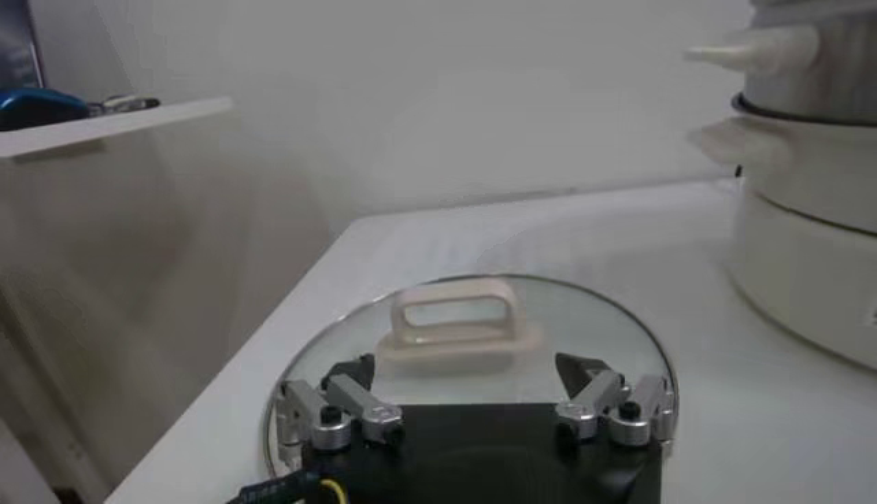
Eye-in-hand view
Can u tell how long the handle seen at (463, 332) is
about 89 millimeters

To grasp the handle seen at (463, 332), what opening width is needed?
about 45 millimeters

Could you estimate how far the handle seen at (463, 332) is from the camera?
about 316 millimeters

